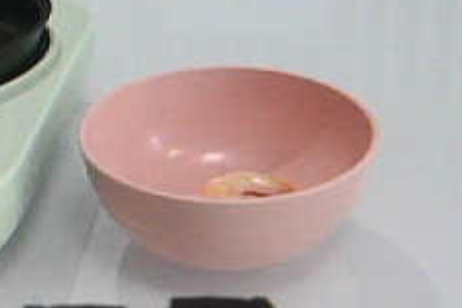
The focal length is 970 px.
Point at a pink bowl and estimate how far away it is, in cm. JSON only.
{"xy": [166, 133], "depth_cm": 48.2}
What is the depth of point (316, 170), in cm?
46.3
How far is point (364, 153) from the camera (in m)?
0.416
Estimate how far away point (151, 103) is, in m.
0.478
